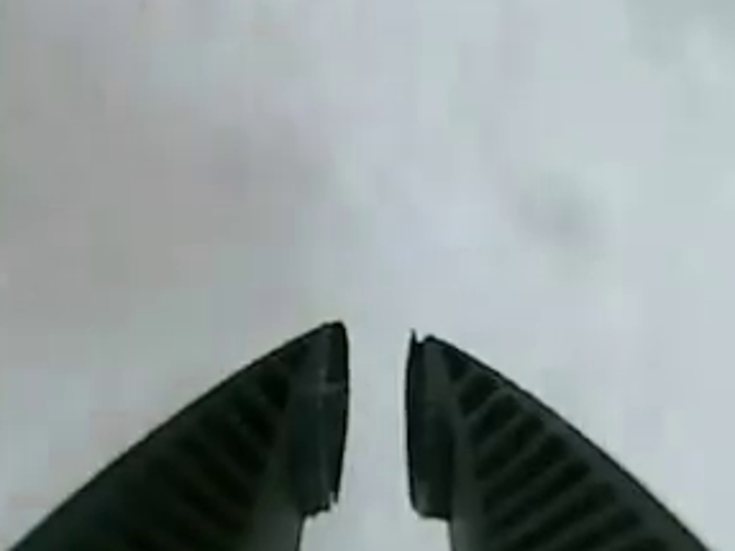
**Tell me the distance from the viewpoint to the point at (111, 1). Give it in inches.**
The camera is 6.1 in from the point at (111, 1).

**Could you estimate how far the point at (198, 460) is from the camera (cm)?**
Approximately 11.5 cm.

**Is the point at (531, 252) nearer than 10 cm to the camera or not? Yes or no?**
No

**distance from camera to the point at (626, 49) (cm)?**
15.2 cm or so.

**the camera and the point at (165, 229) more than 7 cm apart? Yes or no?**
Yes

